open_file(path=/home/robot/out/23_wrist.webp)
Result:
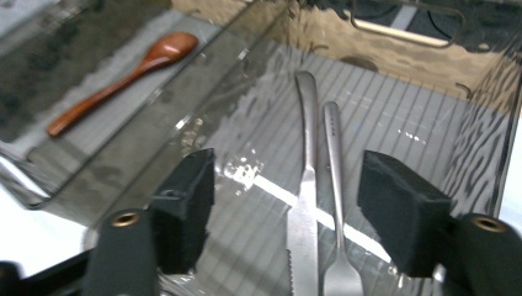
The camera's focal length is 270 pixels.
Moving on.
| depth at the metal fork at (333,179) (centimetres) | 20 |
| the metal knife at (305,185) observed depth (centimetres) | 20 |
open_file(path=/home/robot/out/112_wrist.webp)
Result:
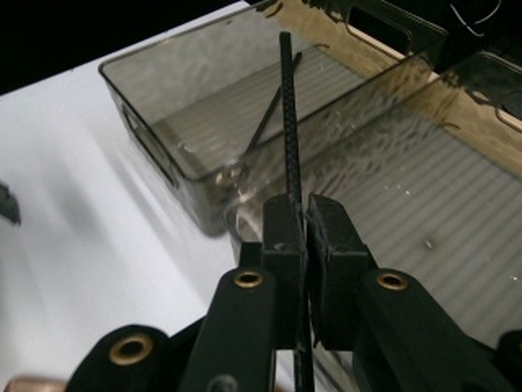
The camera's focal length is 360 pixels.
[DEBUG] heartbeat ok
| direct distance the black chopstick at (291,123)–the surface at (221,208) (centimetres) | 13 |
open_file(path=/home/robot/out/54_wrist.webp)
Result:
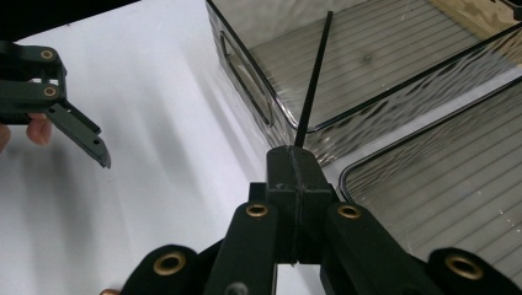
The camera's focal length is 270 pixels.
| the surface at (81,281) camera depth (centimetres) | 19 |
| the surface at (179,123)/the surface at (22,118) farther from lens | surface at (179,123) |
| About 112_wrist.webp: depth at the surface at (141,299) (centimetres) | 25 |
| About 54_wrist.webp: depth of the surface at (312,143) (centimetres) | 15 |
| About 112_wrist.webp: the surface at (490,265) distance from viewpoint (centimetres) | 25 |
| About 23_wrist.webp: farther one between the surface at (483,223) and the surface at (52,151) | surface at (52,151) |
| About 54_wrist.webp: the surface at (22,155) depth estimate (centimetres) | 24 |
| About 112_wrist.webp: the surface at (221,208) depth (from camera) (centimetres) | 25 |
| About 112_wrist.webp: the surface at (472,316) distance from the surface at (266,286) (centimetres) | 23 |
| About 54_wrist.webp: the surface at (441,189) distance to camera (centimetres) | 20 |
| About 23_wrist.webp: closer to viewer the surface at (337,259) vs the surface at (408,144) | surface at (337,259) |
